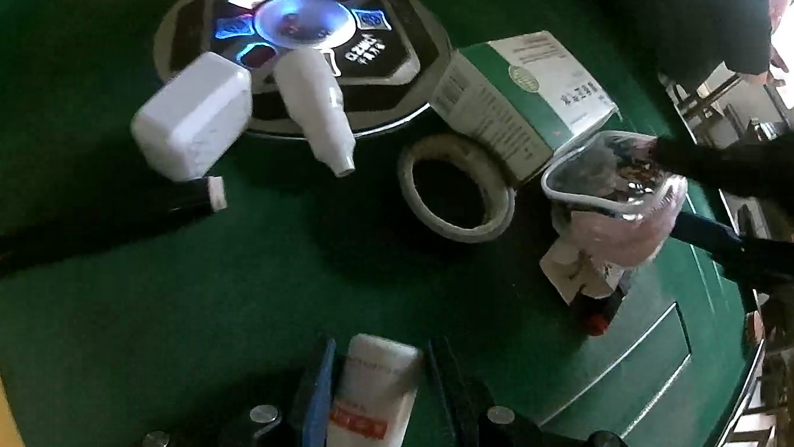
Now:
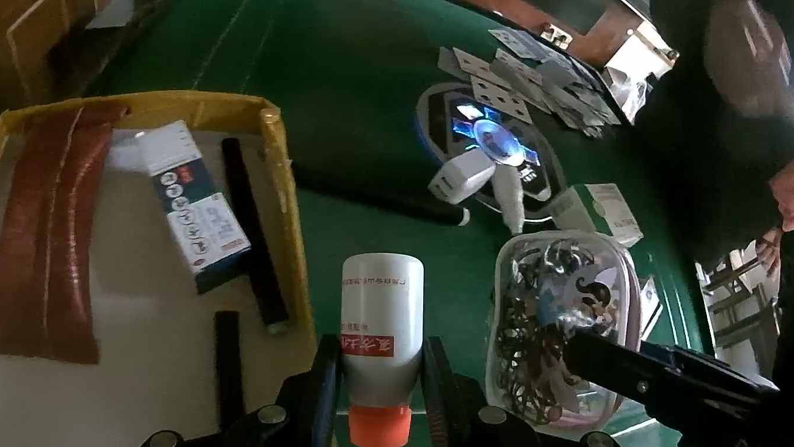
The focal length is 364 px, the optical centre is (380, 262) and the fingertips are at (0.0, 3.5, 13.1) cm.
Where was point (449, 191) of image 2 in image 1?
[163, 164]
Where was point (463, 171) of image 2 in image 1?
[159, 120]
